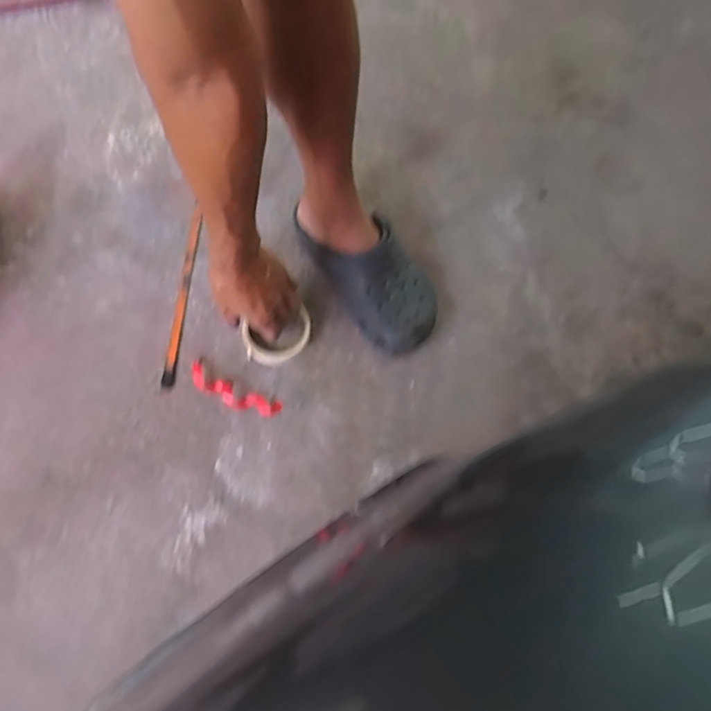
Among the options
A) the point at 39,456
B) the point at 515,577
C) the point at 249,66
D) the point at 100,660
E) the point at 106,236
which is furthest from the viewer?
the point at 106,236

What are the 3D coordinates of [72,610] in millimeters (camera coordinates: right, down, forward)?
(-327, 295, 629)

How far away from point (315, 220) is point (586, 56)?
0.660m

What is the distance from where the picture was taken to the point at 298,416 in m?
0.715

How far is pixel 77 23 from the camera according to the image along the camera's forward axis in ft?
3.193

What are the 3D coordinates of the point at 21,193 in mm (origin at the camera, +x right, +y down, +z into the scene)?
(-513, -248, 835)

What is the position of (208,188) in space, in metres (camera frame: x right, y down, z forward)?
(-0.126, -0.144, 0.468)

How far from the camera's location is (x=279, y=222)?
862mm

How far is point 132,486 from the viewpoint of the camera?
0.685 metres

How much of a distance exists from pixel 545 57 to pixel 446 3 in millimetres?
209

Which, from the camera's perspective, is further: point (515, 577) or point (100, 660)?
point (100, 660)

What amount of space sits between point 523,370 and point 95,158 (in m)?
0.733

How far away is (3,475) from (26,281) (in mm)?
272

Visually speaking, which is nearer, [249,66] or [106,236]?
[249,66]

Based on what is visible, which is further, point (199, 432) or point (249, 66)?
point (199, 432)

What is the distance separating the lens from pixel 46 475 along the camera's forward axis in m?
0.687

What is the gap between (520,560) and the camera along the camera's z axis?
0.554 metres

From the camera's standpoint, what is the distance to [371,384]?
2.442 ft

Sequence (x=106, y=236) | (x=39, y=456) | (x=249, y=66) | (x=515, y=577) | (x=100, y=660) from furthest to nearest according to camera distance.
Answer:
1. (x=106, y=236)
2. (x=39, y=456)
3. (x=100, y=660)
4. (x=515, y=577)
5. (x=249, y=66)

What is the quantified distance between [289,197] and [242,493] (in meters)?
0.449

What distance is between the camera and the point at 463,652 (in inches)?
22.18

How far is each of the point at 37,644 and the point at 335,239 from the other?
58.5cm

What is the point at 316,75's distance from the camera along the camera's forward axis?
50.2cm
